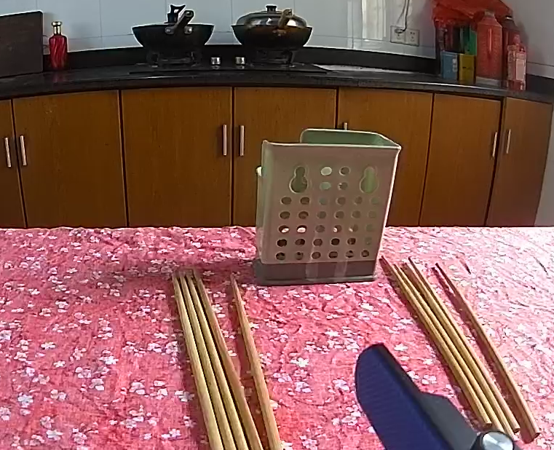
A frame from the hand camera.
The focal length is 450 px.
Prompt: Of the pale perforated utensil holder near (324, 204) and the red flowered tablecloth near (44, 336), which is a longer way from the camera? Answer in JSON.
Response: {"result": "pale perforated utensil holder"}

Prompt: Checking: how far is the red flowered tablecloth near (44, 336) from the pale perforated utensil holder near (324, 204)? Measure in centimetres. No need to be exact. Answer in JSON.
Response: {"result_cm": 28}

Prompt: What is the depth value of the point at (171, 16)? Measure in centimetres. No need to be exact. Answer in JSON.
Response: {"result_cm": 155}

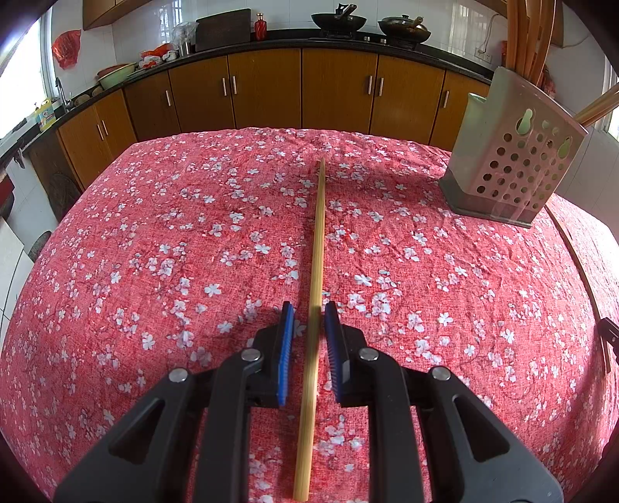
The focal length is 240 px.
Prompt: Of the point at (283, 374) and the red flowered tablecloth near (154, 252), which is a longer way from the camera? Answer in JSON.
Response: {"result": "red flowered tablecloth near (154, 252)"}

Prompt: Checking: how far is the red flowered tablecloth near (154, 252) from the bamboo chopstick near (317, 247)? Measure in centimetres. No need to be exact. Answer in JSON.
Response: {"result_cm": 13}

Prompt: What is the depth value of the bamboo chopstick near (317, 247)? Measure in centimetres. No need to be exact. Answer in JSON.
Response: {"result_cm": 16}

